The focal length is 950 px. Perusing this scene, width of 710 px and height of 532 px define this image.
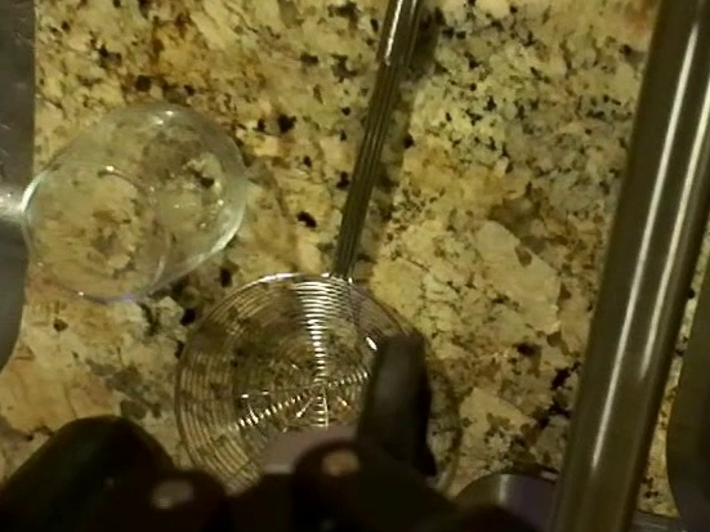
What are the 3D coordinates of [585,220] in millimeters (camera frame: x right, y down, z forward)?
(123, -24, 493)

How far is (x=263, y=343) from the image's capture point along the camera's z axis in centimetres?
57.1

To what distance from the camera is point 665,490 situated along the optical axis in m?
0.538

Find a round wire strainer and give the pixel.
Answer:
[311,344]

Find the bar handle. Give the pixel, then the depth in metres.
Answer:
(674,202), 0.195 metres

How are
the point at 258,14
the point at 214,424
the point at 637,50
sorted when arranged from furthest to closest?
the point at 214,424 > the point at 258,14 > the point at 637,50

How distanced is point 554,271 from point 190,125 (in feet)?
0.679

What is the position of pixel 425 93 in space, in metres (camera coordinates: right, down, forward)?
(0.038, -0.089, 0.491)

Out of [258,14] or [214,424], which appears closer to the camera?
[258,14]

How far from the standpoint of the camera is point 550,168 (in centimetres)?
48.8

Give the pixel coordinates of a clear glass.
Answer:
(134, 202)

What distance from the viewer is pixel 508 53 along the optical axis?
0.473 metres

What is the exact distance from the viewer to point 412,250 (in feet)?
1.725

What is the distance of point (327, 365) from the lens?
1.858 feet

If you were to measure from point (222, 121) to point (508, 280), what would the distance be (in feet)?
0.577

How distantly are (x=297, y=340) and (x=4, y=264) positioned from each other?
14.05 inches

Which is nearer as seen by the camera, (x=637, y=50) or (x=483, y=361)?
(x=637, y=50)

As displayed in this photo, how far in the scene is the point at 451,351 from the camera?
21.37 inches

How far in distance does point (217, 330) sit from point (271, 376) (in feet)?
0.137

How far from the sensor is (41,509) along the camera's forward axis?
1.752 feet
